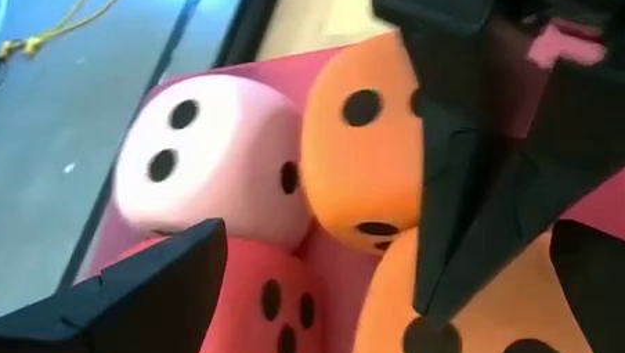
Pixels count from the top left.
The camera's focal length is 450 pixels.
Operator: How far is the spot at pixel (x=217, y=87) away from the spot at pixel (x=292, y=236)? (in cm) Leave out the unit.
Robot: 7.9
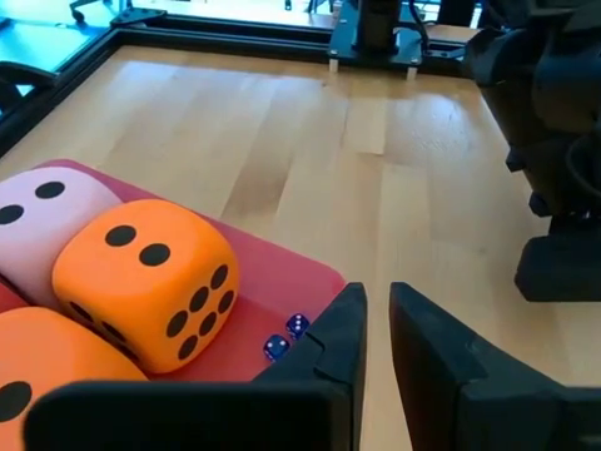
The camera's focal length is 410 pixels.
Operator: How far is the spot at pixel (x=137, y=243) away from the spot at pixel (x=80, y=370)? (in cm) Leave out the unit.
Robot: 7.2
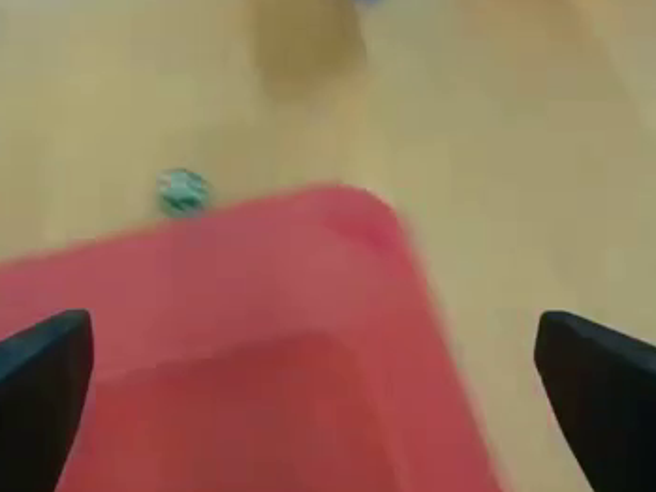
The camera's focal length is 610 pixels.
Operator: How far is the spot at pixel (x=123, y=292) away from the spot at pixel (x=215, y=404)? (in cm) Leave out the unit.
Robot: 5.8
